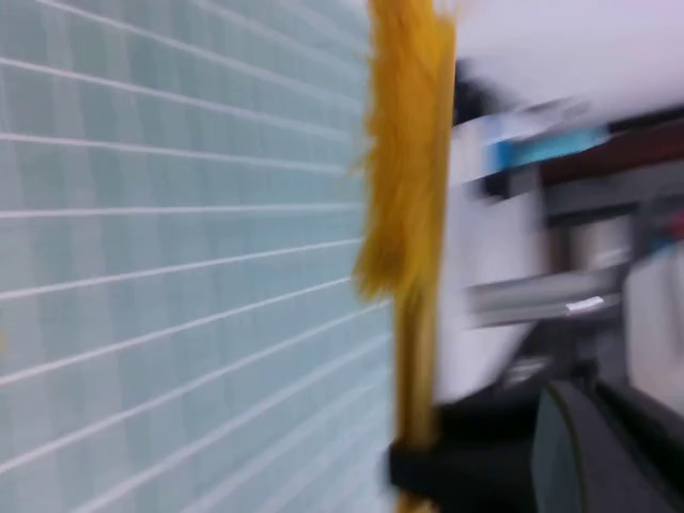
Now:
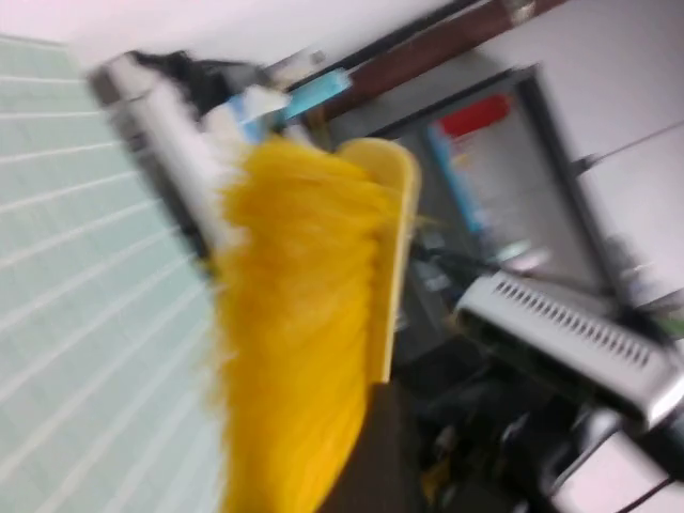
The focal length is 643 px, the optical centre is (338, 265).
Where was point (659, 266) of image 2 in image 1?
out of view
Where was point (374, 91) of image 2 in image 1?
[610, 168]
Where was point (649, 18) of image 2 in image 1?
out of view
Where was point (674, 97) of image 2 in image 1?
out of view
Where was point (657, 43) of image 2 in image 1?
out of view
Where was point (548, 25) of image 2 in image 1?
out of view
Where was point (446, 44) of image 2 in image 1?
out of view
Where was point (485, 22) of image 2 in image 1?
out of view
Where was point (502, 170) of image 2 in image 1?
out of view
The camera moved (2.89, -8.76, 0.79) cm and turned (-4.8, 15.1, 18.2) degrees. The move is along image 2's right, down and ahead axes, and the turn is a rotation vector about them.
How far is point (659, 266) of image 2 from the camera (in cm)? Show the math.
Match in image 1: out of view, so can't triangulate
Depth by eye ≈ 278.5 cm
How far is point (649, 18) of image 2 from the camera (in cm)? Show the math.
Match in image 1: out of view, so can't triangulate
Depth by eye ≈ 264.6 cm
